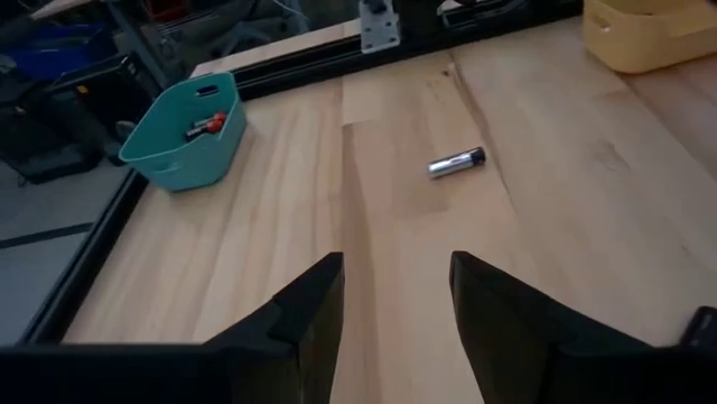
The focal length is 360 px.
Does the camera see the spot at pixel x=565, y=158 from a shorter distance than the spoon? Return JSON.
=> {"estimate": null}
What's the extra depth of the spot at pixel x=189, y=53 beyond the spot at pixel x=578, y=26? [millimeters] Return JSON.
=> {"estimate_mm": 2844}
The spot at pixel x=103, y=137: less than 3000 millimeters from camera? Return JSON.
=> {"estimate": true}
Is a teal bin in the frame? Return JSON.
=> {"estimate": true}
